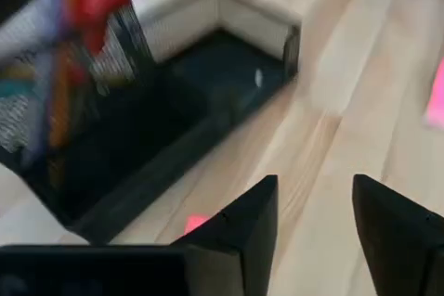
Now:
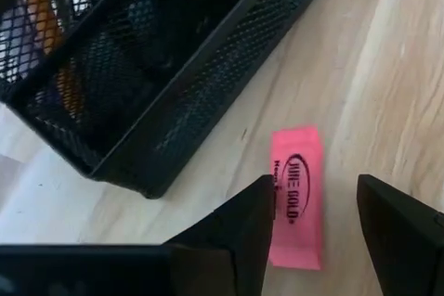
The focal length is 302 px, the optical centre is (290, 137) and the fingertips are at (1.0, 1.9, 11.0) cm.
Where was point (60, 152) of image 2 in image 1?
[48, 208]
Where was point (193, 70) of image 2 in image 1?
[151, 168]
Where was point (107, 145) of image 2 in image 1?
[78, 207]
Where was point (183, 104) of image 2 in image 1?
[136, 188]
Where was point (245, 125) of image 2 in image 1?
[171, 207]
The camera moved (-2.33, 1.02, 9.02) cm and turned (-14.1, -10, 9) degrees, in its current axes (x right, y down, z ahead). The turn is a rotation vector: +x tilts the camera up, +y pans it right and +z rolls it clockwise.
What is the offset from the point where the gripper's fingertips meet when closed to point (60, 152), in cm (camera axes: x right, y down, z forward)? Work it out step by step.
In image 1: (48, 208)
Lens distortion: small
Without the rotation = (48, 208) rotated by (14.1, 10, -9) degrees = (138, 157)
Disparity in x = 138 - 60 = 78 px
Pixels from centre = 138 - 290 = -152 px
Depth = (focal length * move right - pixels from centre * move ahead) / disparity = (302 * (-2.33) - (-152) * 9.02) / 78 = (-703.66 - (-1371.04)) / 78 = 667.38 / 78 = 8.6 cm
Right of the camera = (x - centre x) * depth / focal length = (60 - 290) * 8.6 / 302 = -6.5 cm
Down from the camera = (y - centre y) * depth / focal length = (152 - 137) * 8.6 / 302 = 0.4 cm
From the fingertips = (right, down, depth) - fingertips = (-6.5, 0.4, 8.6) - (1.0, 1.9, 11.0) = (-7.5, -1.5, -2.4) cm
Is that point where the fingertips would close? no
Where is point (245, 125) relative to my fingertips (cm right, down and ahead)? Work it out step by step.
In image 1: (171, 207)
Lens distortion: small, but the parallax is too slight for a reliable depth
Depth by eye: about 13.0 cm
Right of the camera = (x - centre x) * depth / focal length = (245 - 290) * 13.0 / 302 = -1.9 cm
Down from the camera = (y - centre y) * depth / focal length = (125 - 137) * 13.0 / 302 = -0.5 cm
From the fingertips = (right, down, depth) - fingertips = (-1.9, -0.5, 13.0) - (1.0, 1.9, 11.0) = (-2.9, -2.4, 2.0) cm
Is that point where the fingertips would close? no
